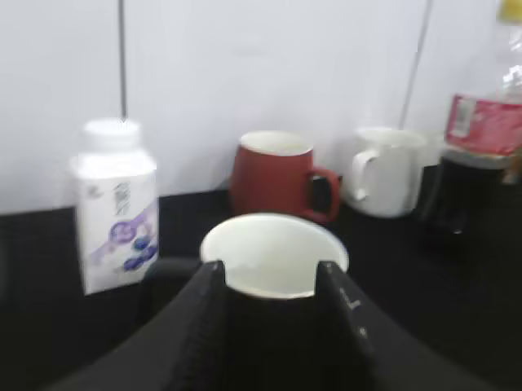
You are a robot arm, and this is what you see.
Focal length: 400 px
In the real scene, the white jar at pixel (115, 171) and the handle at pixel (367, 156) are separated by 27.5 cm, point to point.
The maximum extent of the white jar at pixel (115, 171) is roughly 12.9 cm.
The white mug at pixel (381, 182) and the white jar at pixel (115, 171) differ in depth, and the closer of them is the white jar.
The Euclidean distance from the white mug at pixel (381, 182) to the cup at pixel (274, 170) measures 13.7 cm.
